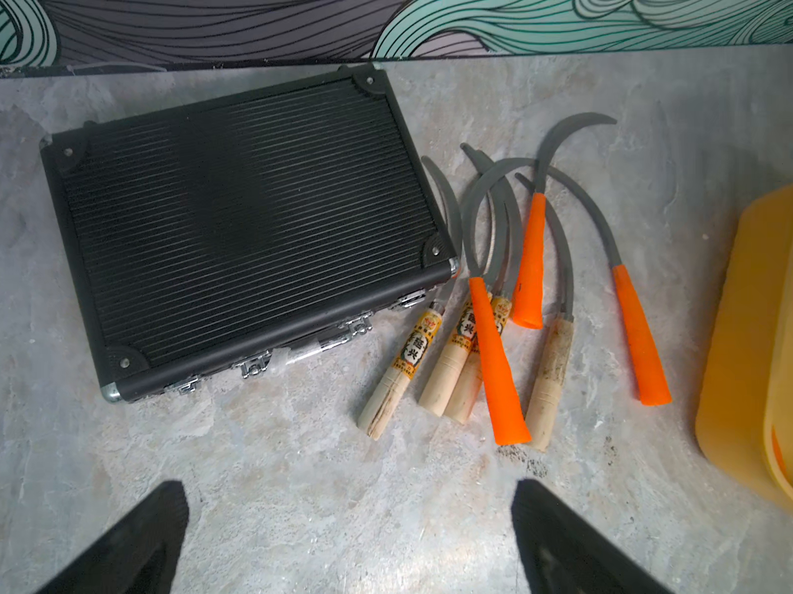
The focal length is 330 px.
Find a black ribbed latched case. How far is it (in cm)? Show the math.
Location: (250, 219)
Edges: (72, 274), (419, 160)
Size in the image = √((419 - 72)² + (274 - 160)²) = 365 px
Actual size ≈ 29.1 cm
Depth = focal length · actual size / size in the image = 330 · 29.1 / 365 = 26.3 cm
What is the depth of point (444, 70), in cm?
40.0
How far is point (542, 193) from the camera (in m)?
0.385
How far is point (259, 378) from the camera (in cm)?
31.1
